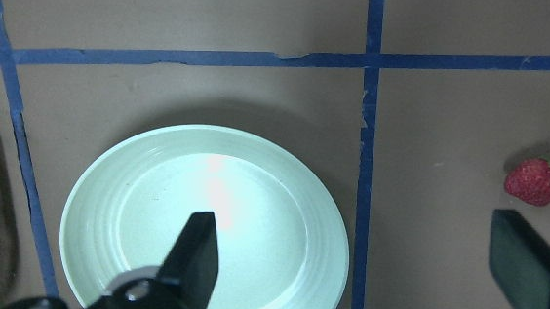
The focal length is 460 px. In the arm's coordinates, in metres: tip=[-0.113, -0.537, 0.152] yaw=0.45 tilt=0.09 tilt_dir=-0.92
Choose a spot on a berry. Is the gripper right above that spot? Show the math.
Berry: pixel (536, 182)
Where the gripper would land: (337, 106)
Error right in the image ≈ 0.127 m
Error up in the image ≈ -0.046 m
Image right, in the arm's axes = (cos(yaw), sin(yaw)) = (cos(0.45), sin(0.45)) = (0.900, 0.435)
Image up, in the arm's axes = (-sin(yaw), cos(yaw)) = (-0.435, 0.900)
Move = error right * image right + error up * image up = 0.127 * (0.900, 0.435) + (-0.046) * (-0.435, 0.900) = (0.134, 0.014) m
Target = tip + move = (-0.113, -0.537) + (0.134, 0.014) = (0.021, -0.523) m
Length of the move = sqrt(0.134^2 + 0.014^2) = 0.135 m
Lined up (within 0.02 m)? 0.135 >= 0.02, so no
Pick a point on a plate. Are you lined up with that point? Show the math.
Plate: pixel (131, 203)
Where the gripper would land: (337, 106)
Error right in the image ≈ -0.145 m
Error up in the image ≈ -0.065 m
Image right, in the arm's axes = (cos(yaw), sin(yaw)) = (cos(0.45), sin(0.45)) = (0.900, 0.435)
Image up, in the arm's axes = (-sin(yaw), cos(yaw)) = (-0.435, 0.900)
Move = error right * image right + error up * image up = -0.145 * (0.900, 0.435) + (-0.065) * (-0.435, 0.900) = (-0.102, -0.122) m
Target = tip + move = (-0.113, -0.537) + (-0.102, -0.122) = (-0.215, -0.659) m
Length of the move = sqrt((-0.102)^2 + (-0.122)^2) = 0.159 m
Lined up (within 0.02 m)? 0.159 >= 0.02, so no
